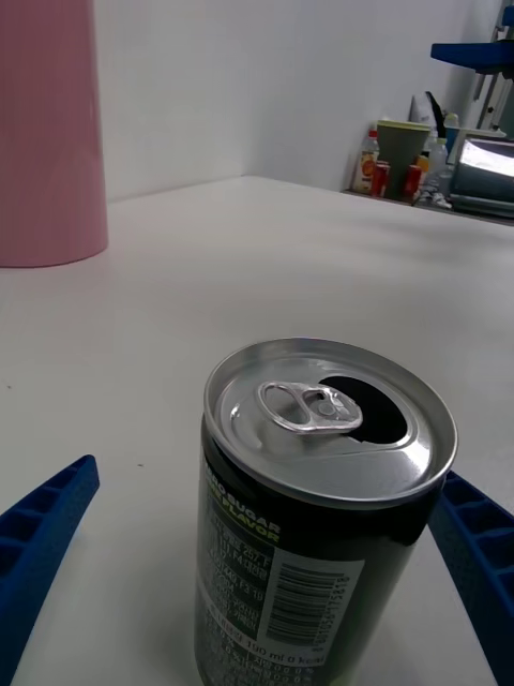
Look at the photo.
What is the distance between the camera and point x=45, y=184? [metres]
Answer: 0.365 m.
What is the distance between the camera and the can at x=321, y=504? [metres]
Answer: 0.070 m.
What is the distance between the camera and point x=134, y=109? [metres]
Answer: 0.606 m.
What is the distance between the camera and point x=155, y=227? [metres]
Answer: 0.533 m.
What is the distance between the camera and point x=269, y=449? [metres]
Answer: 0.078 m.
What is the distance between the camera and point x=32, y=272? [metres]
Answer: 0.383 m.
